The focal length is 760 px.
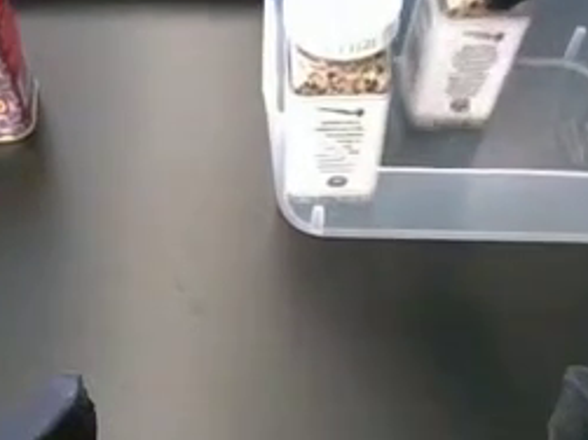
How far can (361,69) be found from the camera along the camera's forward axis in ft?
0.995

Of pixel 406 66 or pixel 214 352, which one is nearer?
pixel 214 352

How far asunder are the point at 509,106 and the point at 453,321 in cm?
14.0

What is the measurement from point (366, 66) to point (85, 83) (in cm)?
18.8

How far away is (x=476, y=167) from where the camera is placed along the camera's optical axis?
0.399 metres

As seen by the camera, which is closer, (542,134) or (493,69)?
(493,69)

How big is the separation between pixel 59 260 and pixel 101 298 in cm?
3.0

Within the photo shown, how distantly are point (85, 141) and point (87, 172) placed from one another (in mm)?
21

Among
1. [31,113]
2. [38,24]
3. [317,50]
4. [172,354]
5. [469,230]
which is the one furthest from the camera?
[38,24]

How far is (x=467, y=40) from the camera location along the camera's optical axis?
14.18 inches

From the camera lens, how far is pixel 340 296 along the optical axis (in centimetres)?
35.1

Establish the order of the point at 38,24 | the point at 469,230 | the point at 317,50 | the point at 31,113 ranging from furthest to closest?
1. the point at 38,24
2. the point at 31,113
3. the point at 469,230
4. the point at 317,50

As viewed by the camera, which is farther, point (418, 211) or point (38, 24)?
point (38, 24)

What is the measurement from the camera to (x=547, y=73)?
0.438 meters

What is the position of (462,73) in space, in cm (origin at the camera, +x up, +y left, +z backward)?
(7.0, -8.1, -37.7)

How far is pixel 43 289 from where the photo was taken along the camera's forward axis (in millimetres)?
346

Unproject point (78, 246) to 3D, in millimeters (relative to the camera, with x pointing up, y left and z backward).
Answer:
(-13, 104, -360)

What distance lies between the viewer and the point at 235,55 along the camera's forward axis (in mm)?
439

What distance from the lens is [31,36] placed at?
1.453 ft

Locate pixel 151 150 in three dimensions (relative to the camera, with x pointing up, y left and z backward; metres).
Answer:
(0.036, 0.075, -0.396)

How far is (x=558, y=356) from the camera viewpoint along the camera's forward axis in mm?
338

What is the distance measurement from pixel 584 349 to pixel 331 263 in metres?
0.119

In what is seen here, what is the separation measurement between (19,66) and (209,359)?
18.1 cm
